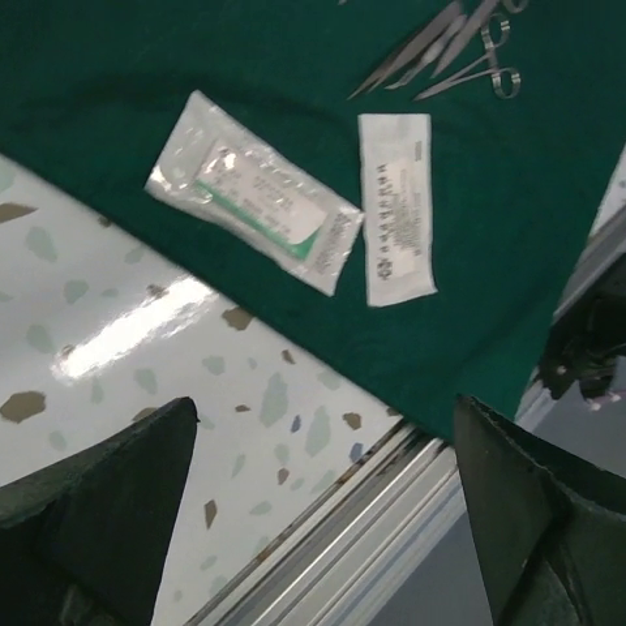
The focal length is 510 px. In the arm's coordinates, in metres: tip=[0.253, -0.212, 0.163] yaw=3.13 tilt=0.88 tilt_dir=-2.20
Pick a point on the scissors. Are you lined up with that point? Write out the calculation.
Scissors: at (505, 78)
Where the gripper would land if lowered straight down: (165, 323)
Error right in the image ≈ 0.282 m
Error up in the image ≈ 0.175 m
Image right, in the arm's axes = (cos(yaw), sin(yaw)) = (cos(3.13), sin(3.13)) = (-1.000, 0.012)
Image up, in the arm's axes = (-sin(yaw), cos(yaw)) = (-0.012, -1.000)
Move = error right · image right + error up · image up = 0.282 · (-1.000, 0.012) + 0.175 · (-0.012, -1.000) = (-0.284, -0.172) m
Goal = tip + move = (0.253, -0.212) + (-0.284, -0.172) = (-0.031, -0.384) m
Length of the move = √((-0.284)² + (-0.172)²) = 0.332 m
Lined up (within 0.02 m)? 0.332 ≥ 0.02, so no
